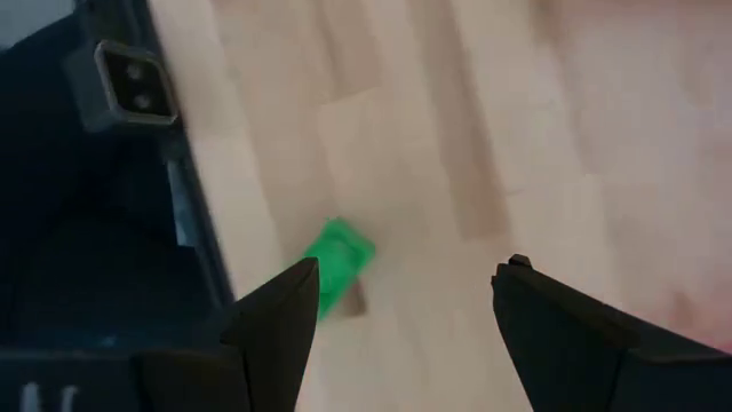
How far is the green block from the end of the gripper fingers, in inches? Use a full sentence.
The green block lies roughly 4.0 inches from the fingertips.
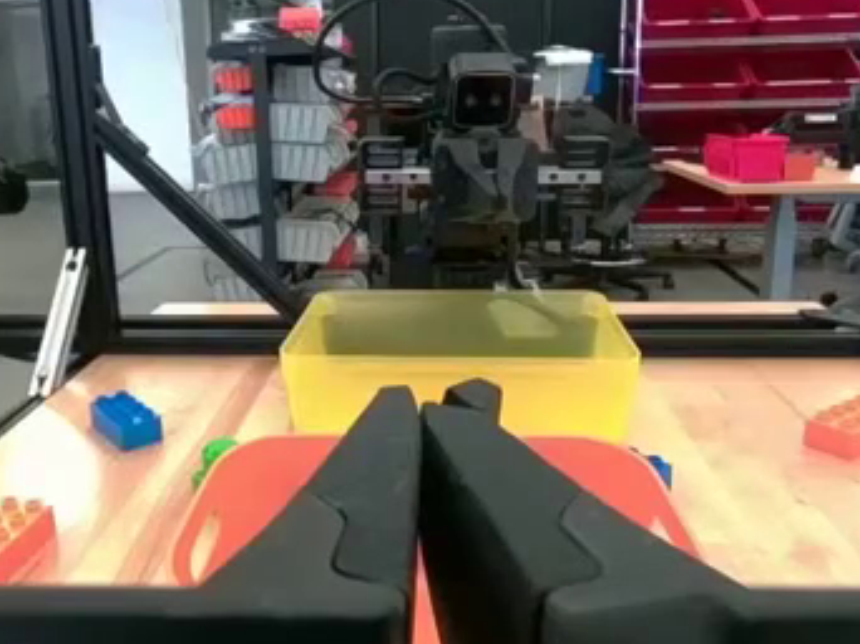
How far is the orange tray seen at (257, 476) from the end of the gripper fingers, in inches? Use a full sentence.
The orange tray lies roughly 12.2 inches from the fingertips.
